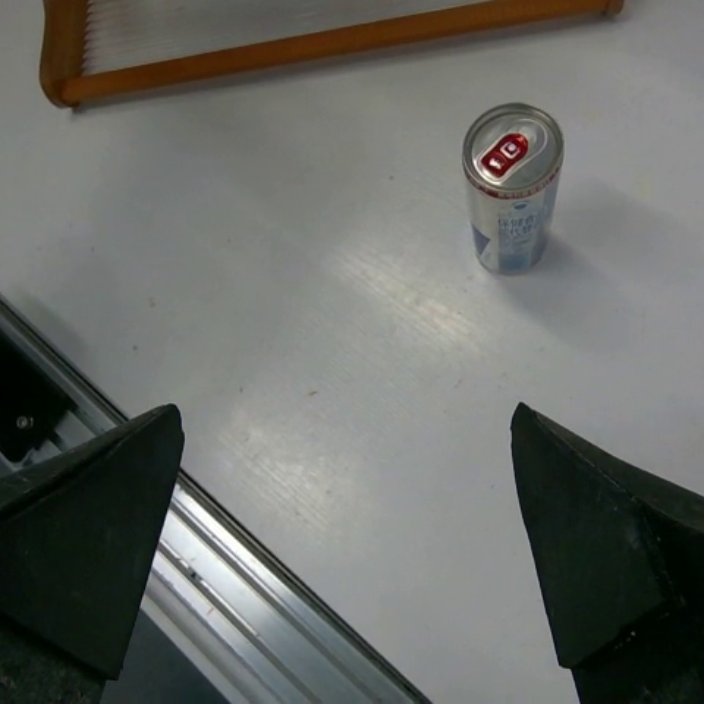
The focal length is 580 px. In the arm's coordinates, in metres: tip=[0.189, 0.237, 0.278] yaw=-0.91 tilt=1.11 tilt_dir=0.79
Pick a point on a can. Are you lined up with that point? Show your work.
Can: at (514, 147)
Going straight down, the gripper lands at: (455, 456)
Offset right in the picture ≈ 0.049 m
Offset up in the picture ≈ 0.152 m
Picture right, in the arm's axes = (cos(yaw), sin(yaw)) = (cos(-0.91), sin(-0.91)) = (0.614, -0.790)
Picture up, in the arm's axes = (-sin(yaw), cos(yaw)) = (0.790, 0.614)
Move = offset right * picture right + offset up * picture up = 0.049 * (0.614, -0.790) + 0.152 * (0.790, 0.614) = (0.150, 0.055) m
New position = tip + move = (0.189, 0.237) + (0.150, 0.055) = (0.339, 0.292) m
Distance to move = sqrt(0.150^2 + 0.055^2) = 0.160 m
Lined up (within 0.02 m)? 0.160 >= 0.02, so no
